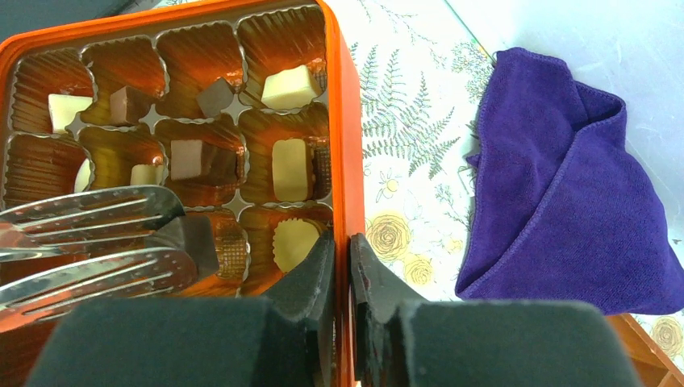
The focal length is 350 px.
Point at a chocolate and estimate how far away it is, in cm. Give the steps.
Position in the image: (202, 163)
Opposite edges: (170, 158), (235, 166)
Size in the image = √((235 − 170)² + (166 − 158)²) = 65 px
Actual size ≈ 3.1 cm
Depth = focal length × actual size ÷ size in the image = 350 × 3.1 ÷ 65 = 16.7 cm
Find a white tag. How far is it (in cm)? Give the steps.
Position in the image: (466, 175)
Opposite edges: (465, 169), (474, 195)
Size in the image = √((474 − 465)² + (195 − 169)²) = 28 px
Actual size ≈ 2.4 cm
Depth = focal length × actual size ÷ size in the image = 350 × 2.4 ÷ 28 = 30.0 cm
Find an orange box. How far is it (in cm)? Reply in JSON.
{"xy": [162, 50], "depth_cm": 16.8}
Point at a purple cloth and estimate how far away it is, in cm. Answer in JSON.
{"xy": [569, 237], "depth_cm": 26.6}
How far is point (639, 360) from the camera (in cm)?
28.9
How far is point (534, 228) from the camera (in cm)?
27.6
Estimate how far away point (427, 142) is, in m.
0.306
